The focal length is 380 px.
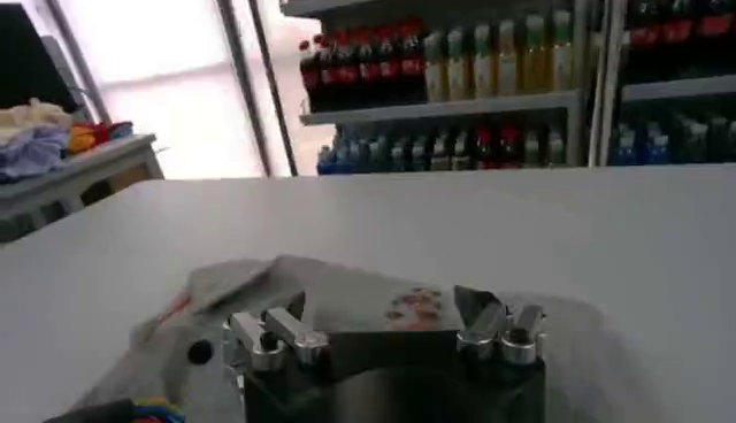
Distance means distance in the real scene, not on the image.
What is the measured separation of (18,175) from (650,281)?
1165 millimetres

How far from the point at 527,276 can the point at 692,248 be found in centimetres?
12.9

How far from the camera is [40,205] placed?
2.989ft

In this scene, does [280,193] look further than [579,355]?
Yes

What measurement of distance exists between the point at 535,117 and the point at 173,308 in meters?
1.270

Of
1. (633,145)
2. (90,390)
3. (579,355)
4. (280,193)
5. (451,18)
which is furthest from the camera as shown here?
(451,18)

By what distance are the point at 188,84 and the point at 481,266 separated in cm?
239.2

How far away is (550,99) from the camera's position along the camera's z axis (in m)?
1.061

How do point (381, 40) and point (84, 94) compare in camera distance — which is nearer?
point (381, 40)

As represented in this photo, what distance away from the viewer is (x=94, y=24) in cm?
223.2

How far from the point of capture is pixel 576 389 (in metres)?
0.201

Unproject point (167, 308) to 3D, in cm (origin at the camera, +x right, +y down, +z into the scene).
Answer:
(-17.3, 7.6, 32.0)

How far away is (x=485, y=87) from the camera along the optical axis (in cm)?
112.7

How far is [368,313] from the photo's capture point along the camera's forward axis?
11.03 inches

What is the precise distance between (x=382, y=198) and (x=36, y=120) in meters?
1.090

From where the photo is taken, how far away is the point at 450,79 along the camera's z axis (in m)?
1.150

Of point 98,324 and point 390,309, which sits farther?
point 98,324

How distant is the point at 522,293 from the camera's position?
10.79 inches

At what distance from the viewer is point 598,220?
342mm

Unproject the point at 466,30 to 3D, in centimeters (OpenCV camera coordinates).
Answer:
(28.5, -56.9, 114.6)

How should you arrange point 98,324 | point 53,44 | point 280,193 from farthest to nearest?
point 53,44 → point 280,193 → point 98,324

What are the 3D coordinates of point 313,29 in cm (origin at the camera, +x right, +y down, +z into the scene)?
(-28.5, -91.6, 183.5)

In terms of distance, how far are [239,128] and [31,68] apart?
1.146 metres
